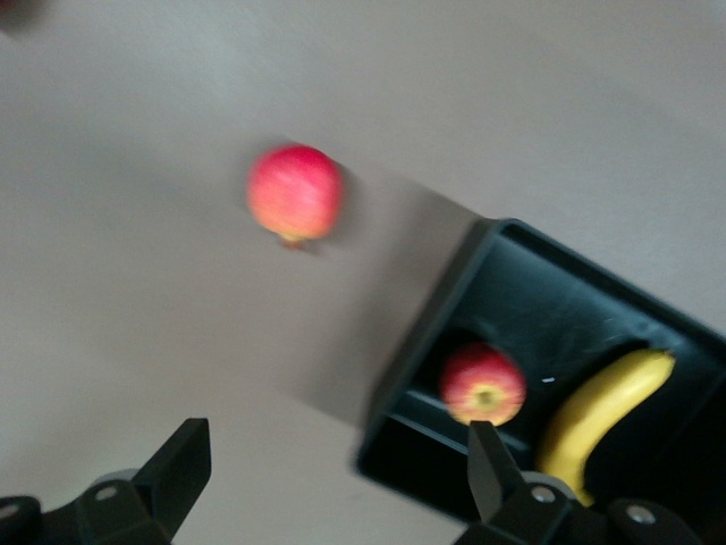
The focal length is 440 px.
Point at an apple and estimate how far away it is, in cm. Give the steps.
Pixel: (482, 384)
Opposite edges: (440, 382), (525, 385)
Apparent size = sqrt((525 - 440)^2 + (385 - 382)^2) = 85 px
True size ≈ 7.3 cm
Depth = focal length * true size / apparent size = 440 * 7.3 / 85 = 37.8 cm
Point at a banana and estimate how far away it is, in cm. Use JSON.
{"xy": [600, 414], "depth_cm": 40.6}
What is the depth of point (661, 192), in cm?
39.2
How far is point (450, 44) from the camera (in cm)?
36.9
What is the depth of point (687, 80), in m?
0.368
